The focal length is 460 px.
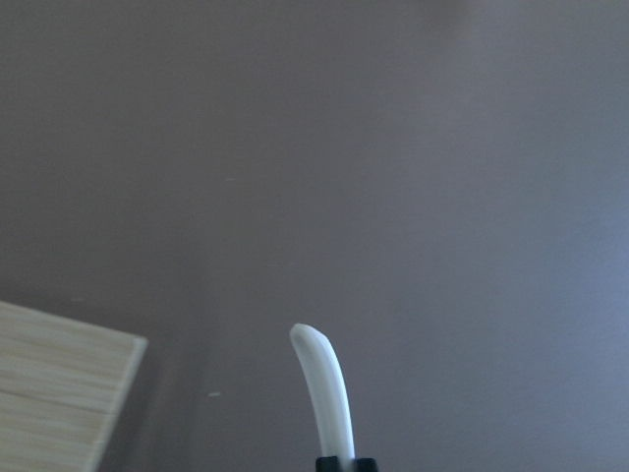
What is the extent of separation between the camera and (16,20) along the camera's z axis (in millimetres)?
244

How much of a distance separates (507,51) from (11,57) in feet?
1.06

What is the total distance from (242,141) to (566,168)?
233mm

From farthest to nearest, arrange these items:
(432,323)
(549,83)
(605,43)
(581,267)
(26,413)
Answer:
(605,43)
(549,83)
(581,267)
(432,323)
(26,413)

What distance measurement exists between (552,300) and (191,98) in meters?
0.26

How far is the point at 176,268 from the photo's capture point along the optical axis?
0.24m

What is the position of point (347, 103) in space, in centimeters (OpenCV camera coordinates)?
(2.1, -8.5, 29.0)

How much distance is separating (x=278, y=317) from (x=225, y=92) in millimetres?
134

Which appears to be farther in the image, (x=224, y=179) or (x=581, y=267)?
(x=581, y=267)

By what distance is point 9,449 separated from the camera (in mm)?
185

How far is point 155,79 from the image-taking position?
0.26m

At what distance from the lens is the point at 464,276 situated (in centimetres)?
28.4

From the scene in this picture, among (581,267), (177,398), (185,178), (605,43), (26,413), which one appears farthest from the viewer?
(605,43)

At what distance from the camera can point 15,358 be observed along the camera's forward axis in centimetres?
19.4

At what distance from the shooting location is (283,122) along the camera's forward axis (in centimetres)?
27.4

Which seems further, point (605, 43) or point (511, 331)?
point (605, 43)

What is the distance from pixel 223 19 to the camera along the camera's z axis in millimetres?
279

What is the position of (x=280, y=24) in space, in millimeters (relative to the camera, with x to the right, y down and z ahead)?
(-22, -136, 290)

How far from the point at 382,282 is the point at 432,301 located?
0.110ft

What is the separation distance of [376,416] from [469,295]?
93 mm

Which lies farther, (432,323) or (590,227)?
(590,227)

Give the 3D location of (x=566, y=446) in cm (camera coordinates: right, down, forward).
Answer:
(15.3, 12.7, 27.7)

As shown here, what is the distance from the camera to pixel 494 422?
0.27m
